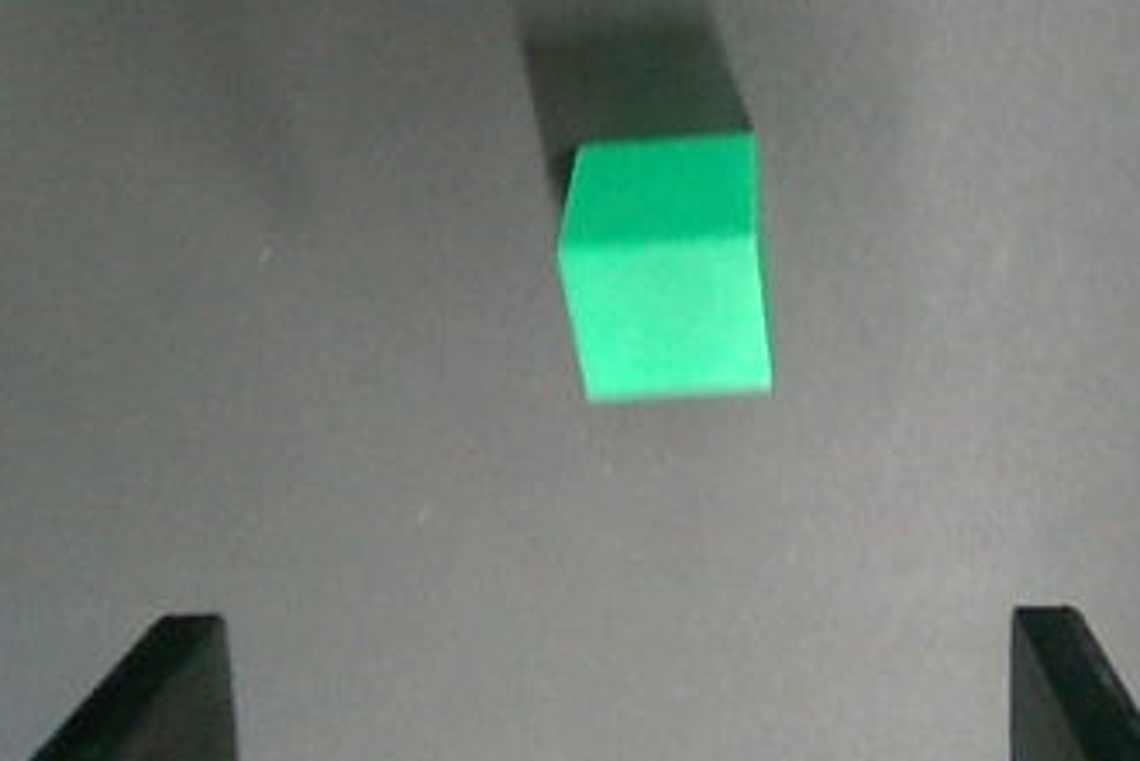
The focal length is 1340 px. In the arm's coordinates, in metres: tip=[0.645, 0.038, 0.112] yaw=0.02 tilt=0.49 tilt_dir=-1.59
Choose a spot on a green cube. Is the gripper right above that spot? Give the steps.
Green cube: at (666, 284)
Spot straight below the gripper: (655, 284)
Offset right in the picture ≈ 0.002 m
Offset up in the picture ≈ 0.000 m
Picture right, in the arm's axes = (cos(yaw), sin(yaw)) = (cos(0.02), sin(0.02)) = (1.000, 0.020)
Picture up, in the arm's axes = (-sin(yaw), cos(yaw)) = (-0.020, 1.000)
Move = offset right · picture right + offset up · picture up = 0.002 · (1.000, 0.020) + 0.000 · (-0.020, 1.000) = (0.002, 0.000) m
Goal = tip + move = (0.645, 0.038) + (0.002, 0.000) = (0.647, 0.038) m
Length of the move = √(0.002² + 0.000²) = 0.002 m
Lined up (within 0.02 m)? 0.002 < 0.02, so yes
